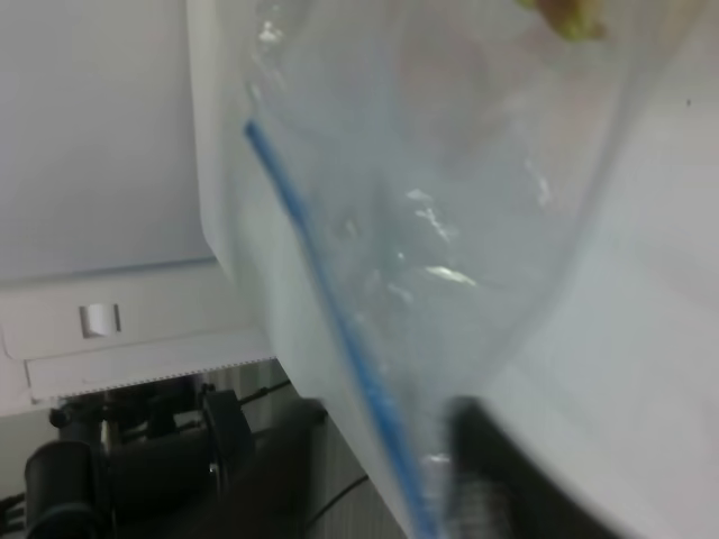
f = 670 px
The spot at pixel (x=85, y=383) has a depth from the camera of 1560mm.
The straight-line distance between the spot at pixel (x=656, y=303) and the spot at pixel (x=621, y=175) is 38mm.
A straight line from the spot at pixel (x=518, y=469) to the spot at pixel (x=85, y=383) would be 1618mm long.
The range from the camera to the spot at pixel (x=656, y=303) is 193mm.
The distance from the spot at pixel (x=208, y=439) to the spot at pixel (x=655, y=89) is 480mm.
